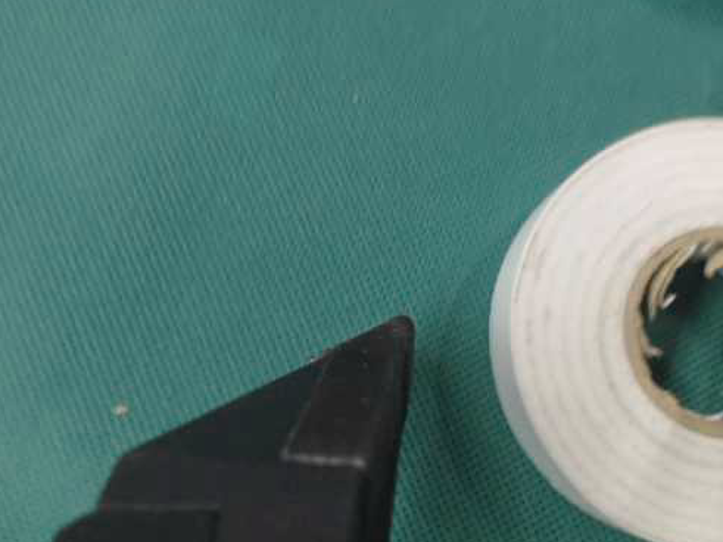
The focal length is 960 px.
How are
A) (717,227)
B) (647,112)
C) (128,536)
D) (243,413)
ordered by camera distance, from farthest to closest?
(647,112)
(717,227)
(243,413)
(128,536)

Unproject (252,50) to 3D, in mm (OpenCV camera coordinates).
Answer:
(-21, -42, 184)

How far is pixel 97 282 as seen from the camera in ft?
0.572

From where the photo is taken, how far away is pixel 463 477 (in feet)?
0.570

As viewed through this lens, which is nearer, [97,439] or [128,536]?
[128,536]

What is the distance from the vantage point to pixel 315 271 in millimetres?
178

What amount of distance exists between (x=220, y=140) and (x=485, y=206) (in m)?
0.051

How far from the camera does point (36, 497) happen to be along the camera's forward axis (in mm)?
167

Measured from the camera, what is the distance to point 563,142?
185mm

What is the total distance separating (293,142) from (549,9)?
5.8 cm

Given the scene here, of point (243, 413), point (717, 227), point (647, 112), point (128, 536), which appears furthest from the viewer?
point (647, 112)

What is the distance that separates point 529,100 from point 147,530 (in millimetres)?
128

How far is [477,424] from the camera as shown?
17.5 cm

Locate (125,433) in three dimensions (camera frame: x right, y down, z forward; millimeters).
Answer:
(-42, 29, 170)

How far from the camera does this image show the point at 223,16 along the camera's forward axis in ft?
0.604

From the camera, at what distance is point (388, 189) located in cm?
18.1

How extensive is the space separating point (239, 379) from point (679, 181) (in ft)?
0.279

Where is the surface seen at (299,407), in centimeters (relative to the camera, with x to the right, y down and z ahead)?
(-0.7, 1.6, 11.3)

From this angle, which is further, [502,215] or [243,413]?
[502,215]

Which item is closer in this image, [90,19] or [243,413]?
[243,413]

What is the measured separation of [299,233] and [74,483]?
6.0 cm

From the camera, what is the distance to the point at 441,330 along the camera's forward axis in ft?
0.583

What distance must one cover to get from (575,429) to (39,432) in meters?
0.093
